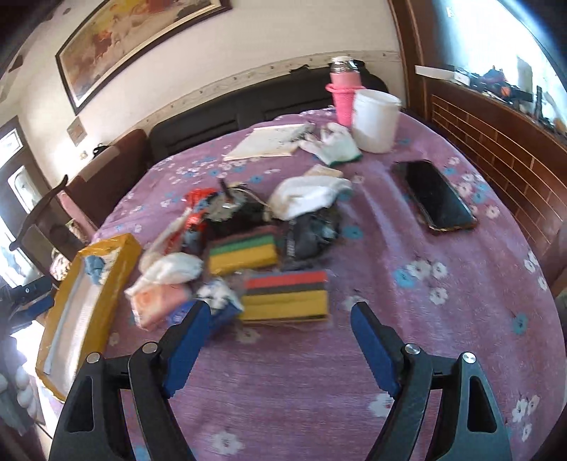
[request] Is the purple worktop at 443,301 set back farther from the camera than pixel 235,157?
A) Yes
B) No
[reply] B) No
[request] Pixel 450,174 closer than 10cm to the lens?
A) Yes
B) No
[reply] B) No
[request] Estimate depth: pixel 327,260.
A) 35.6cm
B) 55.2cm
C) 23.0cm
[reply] C) 23.0cm
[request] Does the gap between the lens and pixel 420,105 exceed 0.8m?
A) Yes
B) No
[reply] A) Yes
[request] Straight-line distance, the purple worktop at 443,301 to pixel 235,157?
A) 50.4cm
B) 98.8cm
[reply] A) 50.4cm
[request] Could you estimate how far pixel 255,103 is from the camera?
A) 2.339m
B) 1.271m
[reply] B) 1.271m
